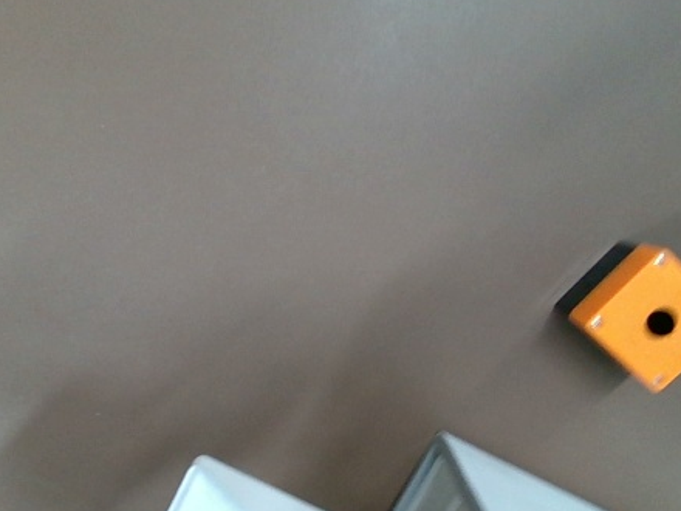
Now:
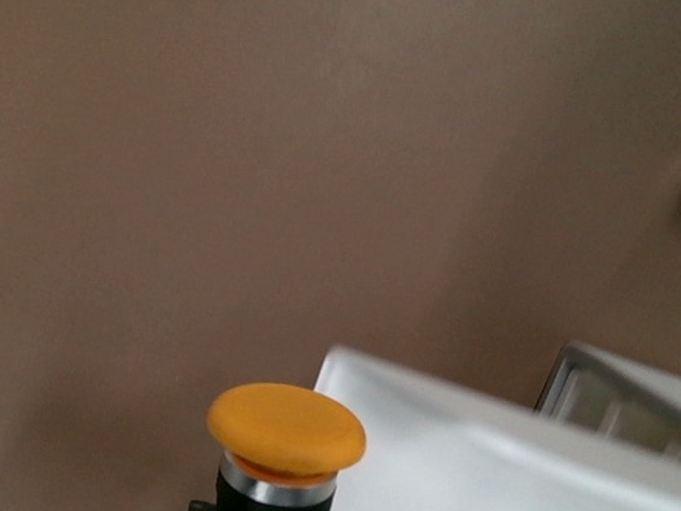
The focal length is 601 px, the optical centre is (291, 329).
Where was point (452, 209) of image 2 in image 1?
[354, 307]
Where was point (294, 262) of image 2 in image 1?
[213, 331]
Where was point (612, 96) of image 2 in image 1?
[497, 234]
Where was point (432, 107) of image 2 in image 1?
[346, 219]
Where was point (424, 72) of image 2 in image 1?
[343, 188]
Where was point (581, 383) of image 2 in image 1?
[440, 471]
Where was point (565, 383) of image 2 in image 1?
[430, 468]
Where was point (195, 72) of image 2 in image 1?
[144, 155]
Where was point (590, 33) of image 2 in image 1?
[485, 179]
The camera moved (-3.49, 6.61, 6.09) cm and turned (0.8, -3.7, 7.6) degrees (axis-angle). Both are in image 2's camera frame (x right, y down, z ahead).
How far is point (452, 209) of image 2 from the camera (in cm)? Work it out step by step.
Match in image 1: (354, 307)
Lens distortion: small
Without the rotation = (354, 307) rotated by (-0.8, 3.7, -7.6) degrees = (390, 304)
Parallax in y = 304 − 209 = 95 px
Pixels from centre = 304 − 329 = -25 px
Depth = (focal length × move down − pixels from centre × move ahead) ÷ parallax = (601 × 6.61 − (-25) × 6.09) ÷ 95 = (3972.61 − (-152.25)) ÷ 95 = 4124.86 ÷ 95 = 43.4 cm
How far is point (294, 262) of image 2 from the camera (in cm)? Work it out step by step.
Match in image 1: (213, 331)
Lens distortion: small
Without the rotation = (213, 331) rotated by (-0.8, 3.7, -7.6) degrees = (254, 347)
Parallax in y = 347 − 262 = 85 px
Pixels from centre = 347 − 329 = 18 px
Depth = (focal length × move down − pixels from centre × move ahead) ÷ parallax = (601 × 6.61 − 18 × 6.09) ÷ 85 = (3972.61 − 109.62) ÷ 85 = 3862.99 ÷ 85 = 45.4 cm
